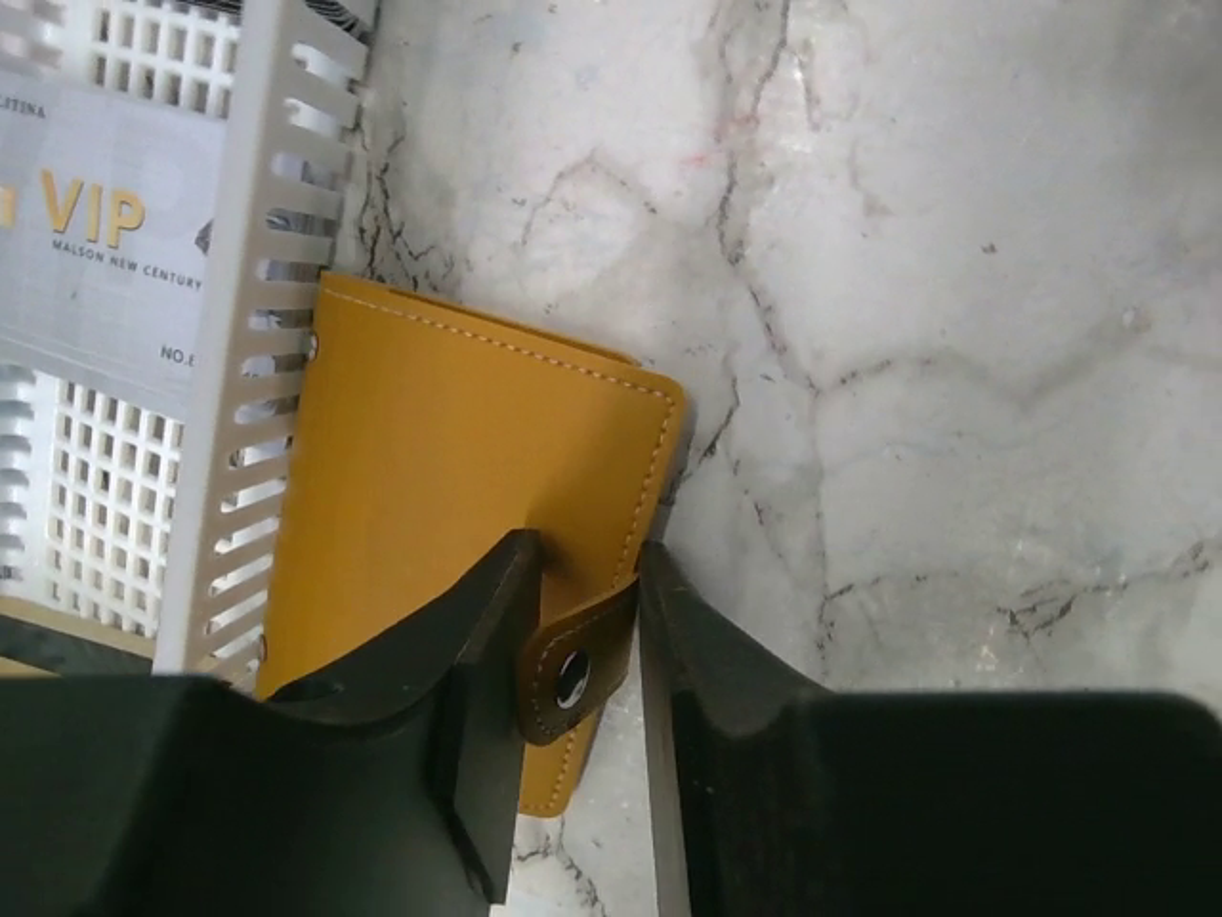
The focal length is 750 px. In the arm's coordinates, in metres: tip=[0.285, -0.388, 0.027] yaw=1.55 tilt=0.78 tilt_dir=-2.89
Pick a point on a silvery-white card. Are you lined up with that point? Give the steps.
Silvery-white card: pixel (107, 176)
Where the gripper would land if lowered straight down: (587, 558)
Error right in the picture ≈ -0.121 m
Error up in the picture ≈ 0.086 m
Picture right, in the arm's axes = (cos(yaw), sin(yaw)) = (cos(1.55), sin(1.55)) = (0.021, 1.000)
Picture up, in the arm's axes = (-sin(yaw), cos(yaw)) = (-1.000, 0.021)
Move = error right × picture right + error up × picture up = -0.121 × (0.021, 1.000) + 0.086 × (-1.000, 0.021) = (-0.089, -0.119) m
Target = tip + move = (0.285, -0.388) + (-0.089, -0.119) = (0.196, -0.507) m
Distance to move = √((-0.089)² + (-0.119)²) = 0.149 m
Lined up (within 0.02 m)? 0.149 ≥ 0.02, so no
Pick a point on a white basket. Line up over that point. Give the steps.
White basket: pixel (100, 472)
Where the gripper would land if lowered straight down: (587, 558)
Error right in the picture ≈ -0.137 m
Error up in the picture ≈ 0.013 m
Picture right, in the arm's axes = (cos(yaw), sin(yaw)) = (cos(1.55), sin(1.55)) = (0.021, 1.000)
Picture up, in the arm's axes = (-sin(yaw), cos(yaw)) = (-1.000, 0.021)
Move = error right × picture right + error up × picture up = -0.137 × (0.021, 1.000) + 0.013 × (-1.000, 0.021) = (-0.016, -0.137) m
Target = tip + move = (0.285, -0.388) + (-0.016, -0.137) = (0.269, -0.525) m
Distance to move = √((-0.016)² + (-0.137)²) = 0.138 m
Lined up already (within 0.02 m)? 0.138 ≥ 0.02, so no
